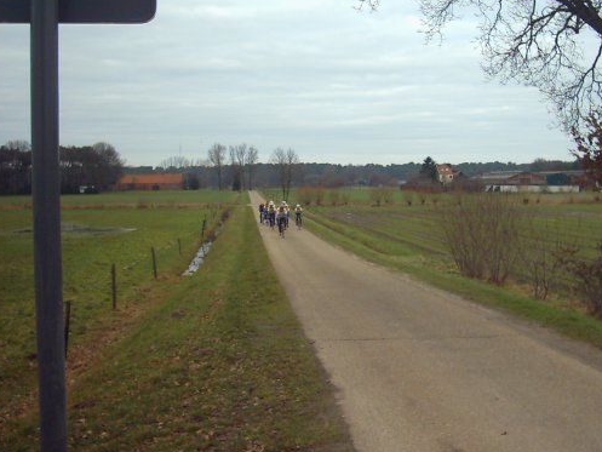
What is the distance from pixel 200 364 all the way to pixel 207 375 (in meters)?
0.69

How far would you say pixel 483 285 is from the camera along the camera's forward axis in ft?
55.2

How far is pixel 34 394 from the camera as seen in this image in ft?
33.5

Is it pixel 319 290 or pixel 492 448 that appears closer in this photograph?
pixel 492 448

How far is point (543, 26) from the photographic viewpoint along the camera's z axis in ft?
41.9

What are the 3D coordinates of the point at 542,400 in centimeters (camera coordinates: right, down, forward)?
(232, 168, 674)

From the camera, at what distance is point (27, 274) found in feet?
76.4

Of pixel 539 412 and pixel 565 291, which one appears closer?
pixel 539 412

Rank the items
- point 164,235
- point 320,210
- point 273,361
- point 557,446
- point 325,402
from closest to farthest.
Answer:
point 557,446 → point 325,402 → point 273,361 → point 164,235 → point 320,210

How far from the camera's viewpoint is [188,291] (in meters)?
18.3

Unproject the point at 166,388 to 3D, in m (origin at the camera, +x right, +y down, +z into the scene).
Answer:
(-1.57, 1.90, 8.38)

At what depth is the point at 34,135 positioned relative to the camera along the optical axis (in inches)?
98.9

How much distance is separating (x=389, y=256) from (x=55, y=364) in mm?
25679

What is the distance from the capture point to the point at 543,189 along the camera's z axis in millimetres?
31599

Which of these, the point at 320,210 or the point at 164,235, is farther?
the point at 320,210

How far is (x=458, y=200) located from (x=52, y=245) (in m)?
19.1

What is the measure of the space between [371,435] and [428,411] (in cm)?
81

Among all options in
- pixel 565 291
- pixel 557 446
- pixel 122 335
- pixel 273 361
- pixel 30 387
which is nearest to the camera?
pixel 557 446

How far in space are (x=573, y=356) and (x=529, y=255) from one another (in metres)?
13.0

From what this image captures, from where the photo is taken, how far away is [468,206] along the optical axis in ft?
66.6

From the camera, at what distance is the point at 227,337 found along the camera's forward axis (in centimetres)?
1080

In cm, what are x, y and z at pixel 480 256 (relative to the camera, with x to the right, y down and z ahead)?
(515, 87, 2025)

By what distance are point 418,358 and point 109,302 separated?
39.6 ft
